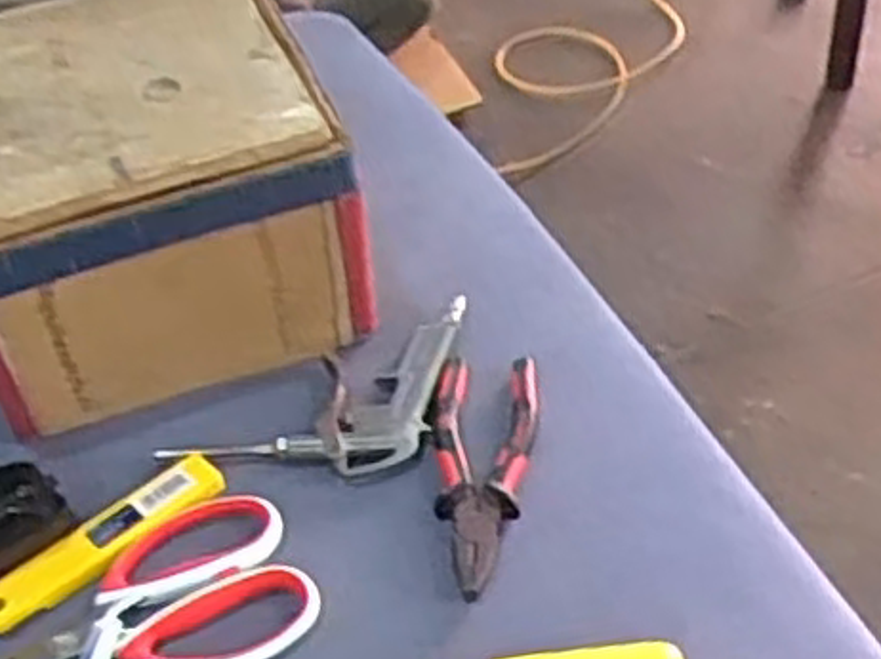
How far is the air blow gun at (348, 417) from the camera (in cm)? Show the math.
Edges: (154, 459), (467, 300)
True size across the line of sight ≈ 19.0 cm
Apparent size = √((467 - 154)² + (459 - 300)²) = 351 px
Focal length ≈ 1270 px
Distance = focal length · true size / apparent size = 1270 · 19.0 / 351 = 68.7 cm
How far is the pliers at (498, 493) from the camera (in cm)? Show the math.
Edges: (465, 362), (465, 602)
True size across the line of sight ≈ 12.1 cm
Apparent size = 602 - 362 = 240 px
Distance = focal length · true size / apparent size = 1270 · 12.1 / 240 = 64.0 cm
